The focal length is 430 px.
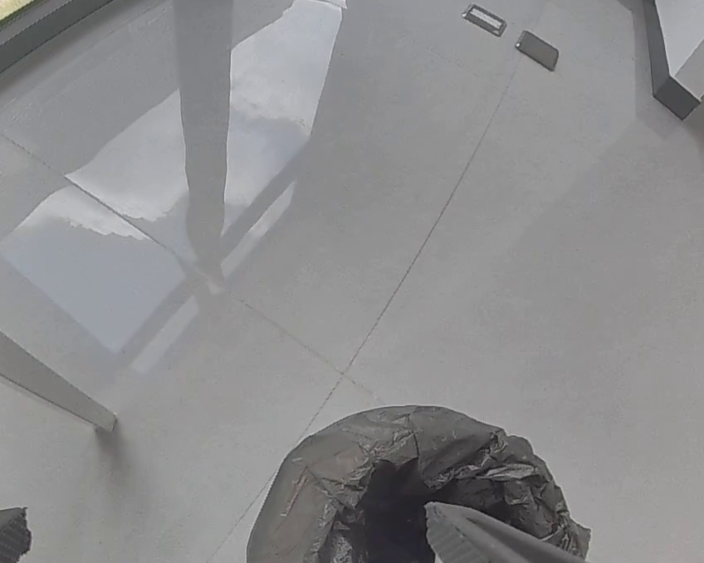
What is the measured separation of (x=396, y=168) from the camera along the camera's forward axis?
2.570ft

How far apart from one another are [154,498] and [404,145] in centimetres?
71.9

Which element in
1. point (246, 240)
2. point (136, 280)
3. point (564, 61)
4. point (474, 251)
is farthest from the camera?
point (564, 61)

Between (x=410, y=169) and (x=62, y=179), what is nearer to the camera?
(x=62, y=179)

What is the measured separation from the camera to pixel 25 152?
0.584 m

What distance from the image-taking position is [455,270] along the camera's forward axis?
71.9cm

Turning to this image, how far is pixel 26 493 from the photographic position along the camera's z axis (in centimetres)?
38.5

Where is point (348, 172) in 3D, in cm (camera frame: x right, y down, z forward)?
(-0.2, -18.7, 74.8)

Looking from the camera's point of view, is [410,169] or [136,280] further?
[410,169]

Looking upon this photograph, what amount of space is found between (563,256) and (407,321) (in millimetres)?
370

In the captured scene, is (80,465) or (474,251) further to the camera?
(474,251)

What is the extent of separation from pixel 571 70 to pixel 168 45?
108.7cm

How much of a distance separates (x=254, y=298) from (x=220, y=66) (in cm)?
51.4

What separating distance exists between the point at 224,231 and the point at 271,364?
0.216 meters

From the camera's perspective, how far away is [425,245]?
0.724 meters

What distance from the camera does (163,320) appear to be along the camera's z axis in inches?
21.26

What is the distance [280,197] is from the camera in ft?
2.246

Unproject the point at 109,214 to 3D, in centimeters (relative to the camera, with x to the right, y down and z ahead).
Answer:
(-36.3, -10.9, 58.3)

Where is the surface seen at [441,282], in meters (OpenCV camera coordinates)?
(0.141, 0.001, 0.701)

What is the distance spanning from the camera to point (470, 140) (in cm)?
87.9

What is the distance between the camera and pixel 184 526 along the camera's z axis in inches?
17.26

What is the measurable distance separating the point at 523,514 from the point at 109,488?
448 mm

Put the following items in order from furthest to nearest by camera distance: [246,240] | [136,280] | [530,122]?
[530,122]
[246,240]
[136,280]
